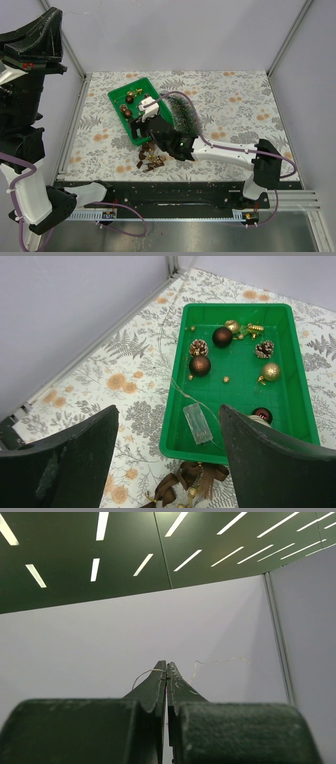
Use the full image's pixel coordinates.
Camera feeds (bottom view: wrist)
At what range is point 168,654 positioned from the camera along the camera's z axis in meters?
0.813

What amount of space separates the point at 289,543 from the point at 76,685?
2.152 metres

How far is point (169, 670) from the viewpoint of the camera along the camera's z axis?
125 millimetres

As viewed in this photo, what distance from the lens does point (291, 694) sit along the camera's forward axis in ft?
3.309

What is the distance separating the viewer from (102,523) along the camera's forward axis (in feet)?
2.765

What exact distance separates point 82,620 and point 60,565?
315 mm

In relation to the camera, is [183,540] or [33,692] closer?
[33,692]

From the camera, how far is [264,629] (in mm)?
990

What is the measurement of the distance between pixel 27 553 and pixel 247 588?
936 millimetres

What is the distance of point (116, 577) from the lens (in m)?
0.955

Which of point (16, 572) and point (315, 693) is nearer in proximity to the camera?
point (16, 572)

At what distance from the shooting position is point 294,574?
2.867ft

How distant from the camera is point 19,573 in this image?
2.665ft

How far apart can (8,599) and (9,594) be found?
0.019 meters

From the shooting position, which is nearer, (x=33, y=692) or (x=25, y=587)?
(x=33, y=692)

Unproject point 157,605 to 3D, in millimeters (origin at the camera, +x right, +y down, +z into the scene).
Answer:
(-45, -134, 805)

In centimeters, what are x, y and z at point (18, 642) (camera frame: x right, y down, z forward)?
(-47.4, 1.0, 63.7)

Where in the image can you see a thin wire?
[221,661]
